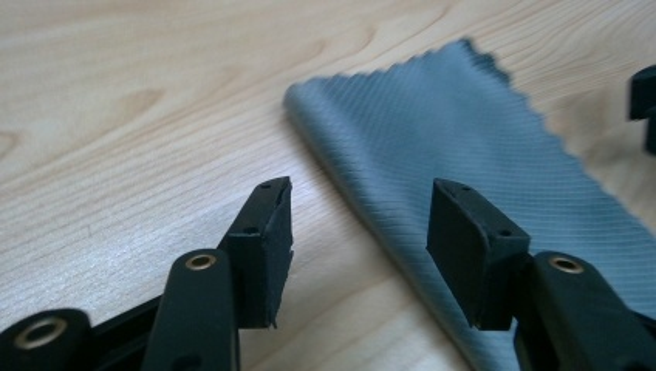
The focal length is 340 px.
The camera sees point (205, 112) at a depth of 14.0 centimeters.
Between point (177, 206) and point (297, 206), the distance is 4.3 centimeters.
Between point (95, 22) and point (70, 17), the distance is 1.0 centimeters.
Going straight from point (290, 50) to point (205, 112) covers 5.6 centimeters.
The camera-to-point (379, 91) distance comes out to 16.0 centimeters.
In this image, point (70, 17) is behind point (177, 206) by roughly 2.9 centimeters.
